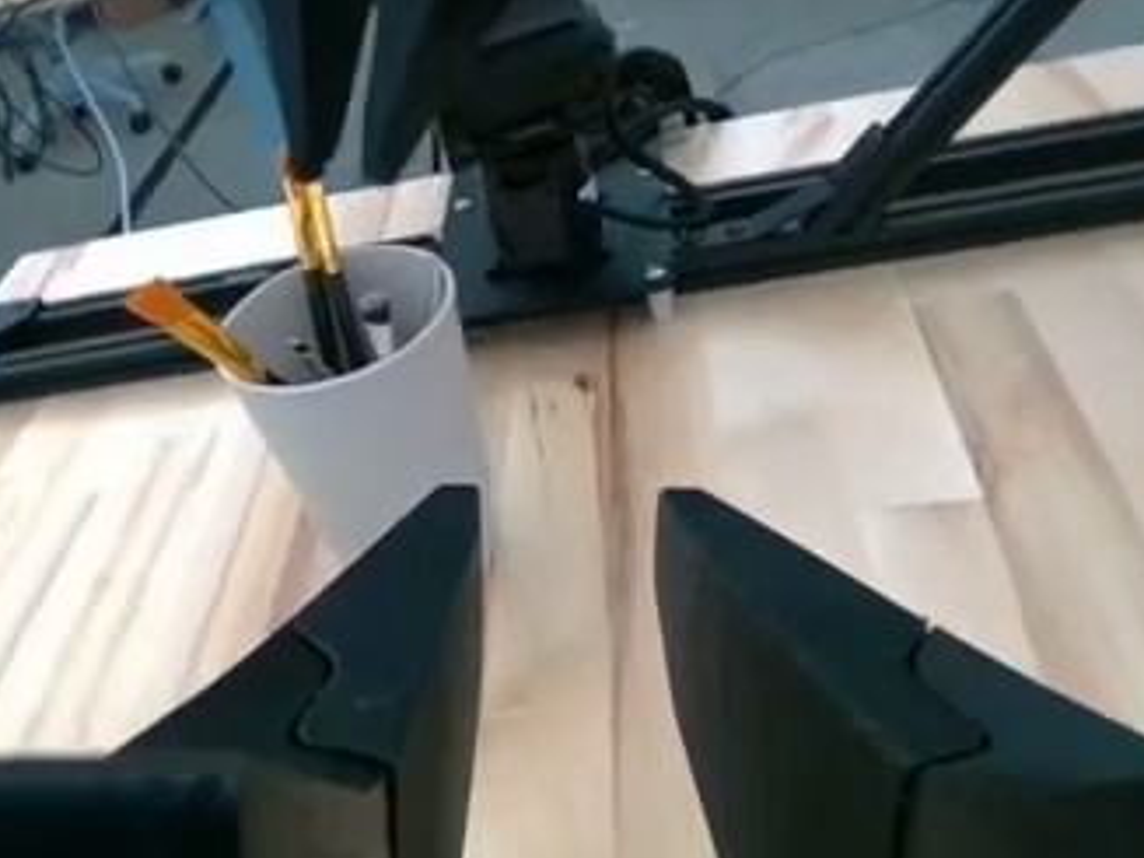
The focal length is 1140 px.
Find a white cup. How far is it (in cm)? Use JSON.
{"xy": [372, 432], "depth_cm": 37.4}
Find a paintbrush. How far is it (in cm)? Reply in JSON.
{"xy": [162, 306], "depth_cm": 34.3}
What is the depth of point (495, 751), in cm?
37.7
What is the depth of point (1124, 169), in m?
0.53
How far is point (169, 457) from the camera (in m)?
0.56
